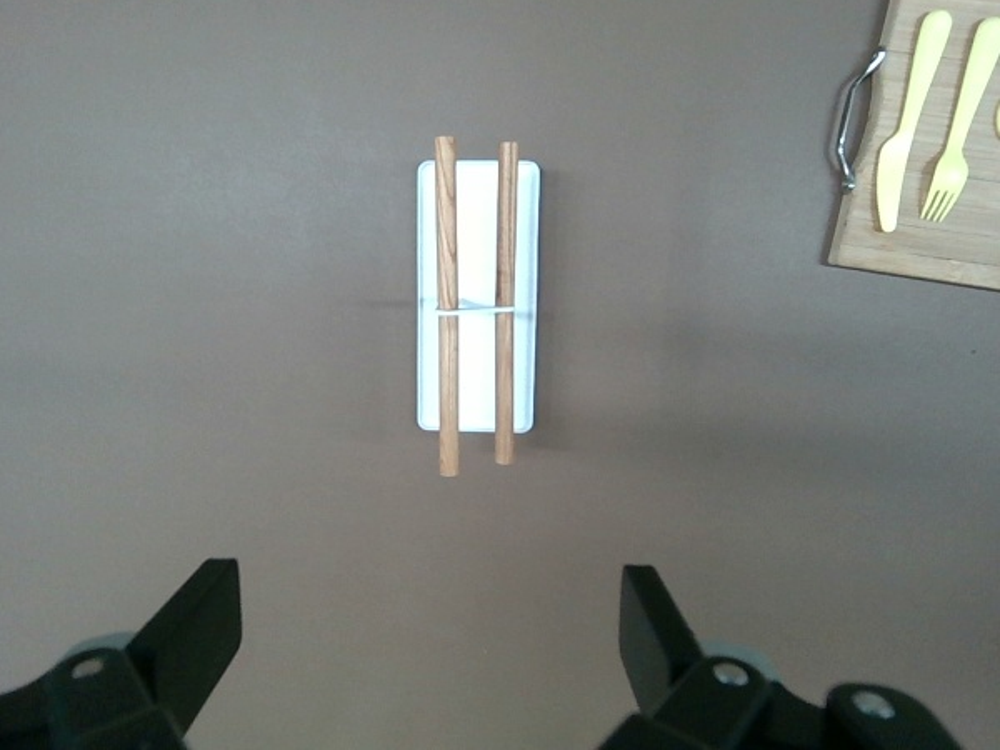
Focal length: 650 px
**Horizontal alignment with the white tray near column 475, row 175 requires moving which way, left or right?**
right

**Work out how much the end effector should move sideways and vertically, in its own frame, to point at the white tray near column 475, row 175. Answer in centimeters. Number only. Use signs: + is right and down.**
(1.3, -18.2)

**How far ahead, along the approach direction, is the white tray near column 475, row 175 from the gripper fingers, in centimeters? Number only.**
40.6

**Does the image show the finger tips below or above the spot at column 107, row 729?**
above

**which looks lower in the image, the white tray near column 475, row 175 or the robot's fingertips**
the robot's fingertips

